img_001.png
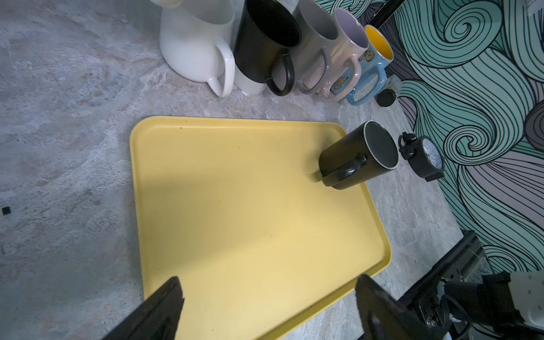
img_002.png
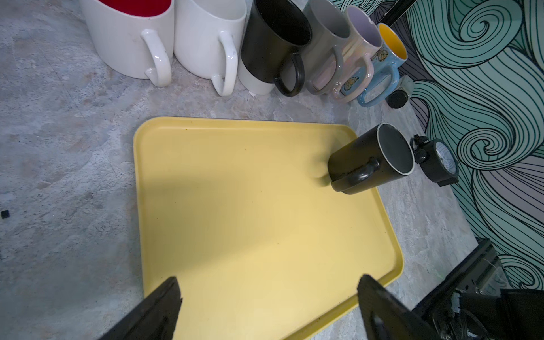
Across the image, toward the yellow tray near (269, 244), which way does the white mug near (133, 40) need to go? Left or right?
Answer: right
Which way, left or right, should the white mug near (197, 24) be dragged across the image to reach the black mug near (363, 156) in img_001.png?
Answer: right
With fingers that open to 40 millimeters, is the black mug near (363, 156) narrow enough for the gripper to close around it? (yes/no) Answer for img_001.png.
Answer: no
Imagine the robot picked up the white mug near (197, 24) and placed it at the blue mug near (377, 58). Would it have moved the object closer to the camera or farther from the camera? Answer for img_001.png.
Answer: farther
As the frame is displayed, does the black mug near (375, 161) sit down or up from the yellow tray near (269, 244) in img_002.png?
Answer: up
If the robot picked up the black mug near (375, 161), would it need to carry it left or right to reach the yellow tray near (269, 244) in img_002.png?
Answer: left
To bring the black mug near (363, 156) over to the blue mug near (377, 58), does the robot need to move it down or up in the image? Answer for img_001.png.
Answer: up
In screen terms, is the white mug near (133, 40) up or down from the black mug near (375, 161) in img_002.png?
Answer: up
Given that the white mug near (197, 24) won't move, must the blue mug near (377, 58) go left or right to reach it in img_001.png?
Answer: left
